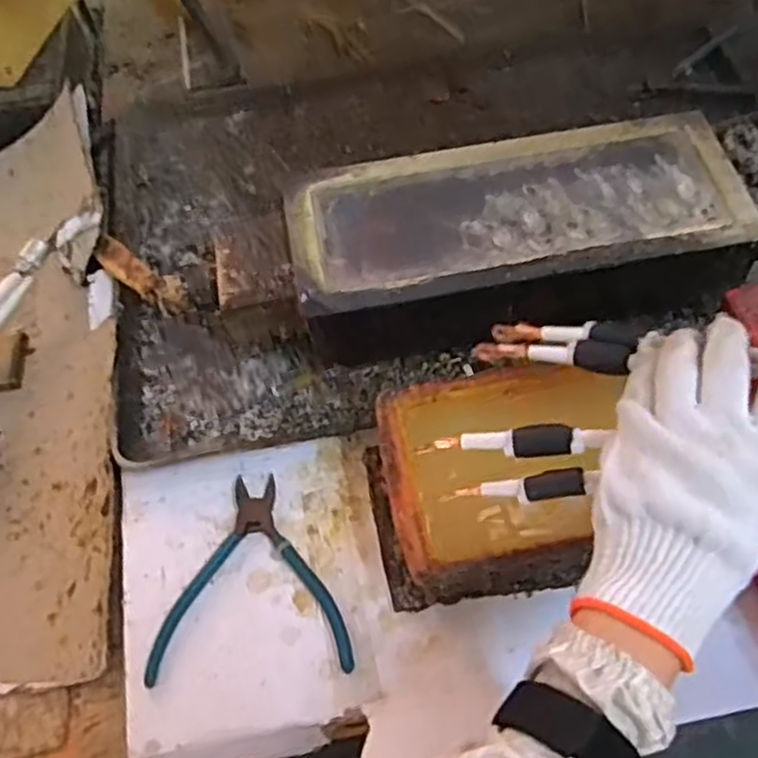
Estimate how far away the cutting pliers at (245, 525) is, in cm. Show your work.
Edges: (273, 475), (147, 687)
True size parallel to the image plane ≈ 16.4 cm
Apparent size = √((273 − 147)² + (687 − 475)²) = 247 px
Focal length ≈ 770 px
Depth = focal length × true size / apparent size = 770 × 16.4 / 247 = 51.1 cm
